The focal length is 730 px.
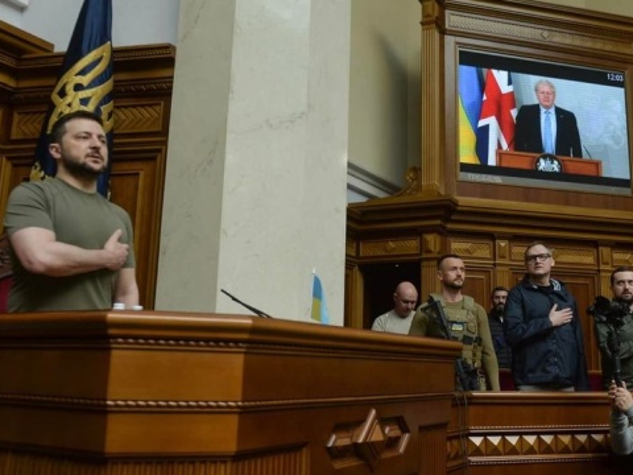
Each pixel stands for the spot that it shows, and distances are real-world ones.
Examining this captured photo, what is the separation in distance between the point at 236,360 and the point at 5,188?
3373mm

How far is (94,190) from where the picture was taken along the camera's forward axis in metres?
2.03

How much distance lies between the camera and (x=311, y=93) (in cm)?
338

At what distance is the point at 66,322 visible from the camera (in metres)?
1.22

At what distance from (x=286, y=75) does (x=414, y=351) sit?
179 cm

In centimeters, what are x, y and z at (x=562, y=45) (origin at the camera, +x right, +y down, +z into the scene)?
(265, -207, 779)

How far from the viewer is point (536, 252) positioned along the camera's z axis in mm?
3845

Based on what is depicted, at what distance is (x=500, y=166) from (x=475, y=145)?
0.34 meters

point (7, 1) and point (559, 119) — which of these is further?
point (559, 119)

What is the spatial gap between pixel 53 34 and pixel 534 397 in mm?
3368

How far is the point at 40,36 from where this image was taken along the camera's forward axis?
14.3ft

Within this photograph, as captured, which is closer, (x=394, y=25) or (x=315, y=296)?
(x=315, y=296)

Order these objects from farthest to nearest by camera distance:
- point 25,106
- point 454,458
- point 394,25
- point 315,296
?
point 394,25, point 25,106, point 315,296, point 454,458

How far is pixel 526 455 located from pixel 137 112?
2.60m

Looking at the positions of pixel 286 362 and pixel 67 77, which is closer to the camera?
pixel 286 362

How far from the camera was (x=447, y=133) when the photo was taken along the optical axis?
725 centimetres

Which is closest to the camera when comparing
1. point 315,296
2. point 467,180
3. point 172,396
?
point 172,396

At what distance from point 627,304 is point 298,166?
1.96m

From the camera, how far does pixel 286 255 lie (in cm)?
311

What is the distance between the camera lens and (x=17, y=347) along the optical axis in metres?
1.33

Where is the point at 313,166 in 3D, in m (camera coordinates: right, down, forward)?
(-0.02, -0.34, 3.47)

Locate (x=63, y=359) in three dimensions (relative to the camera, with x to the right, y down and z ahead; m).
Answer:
(-0.43, 0.21, 1.24)

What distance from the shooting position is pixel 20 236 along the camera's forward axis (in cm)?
176
